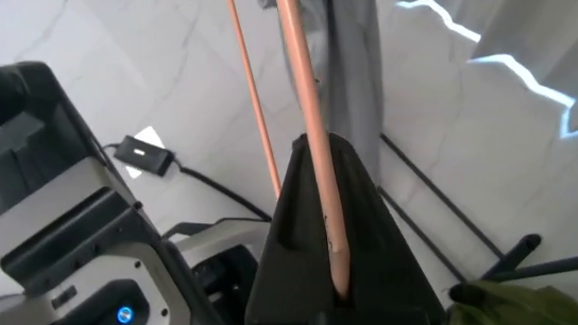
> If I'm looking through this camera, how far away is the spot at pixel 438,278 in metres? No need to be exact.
1.0 meters
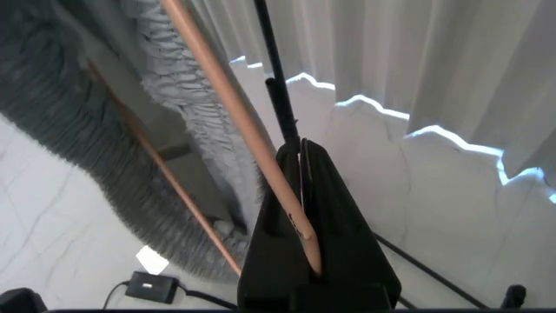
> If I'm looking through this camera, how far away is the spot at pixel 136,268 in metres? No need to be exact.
1.2 meters
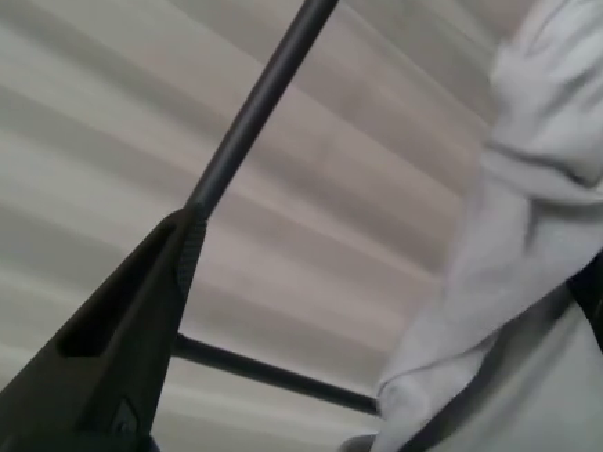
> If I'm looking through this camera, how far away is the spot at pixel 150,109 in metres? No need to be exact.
0.9 meters
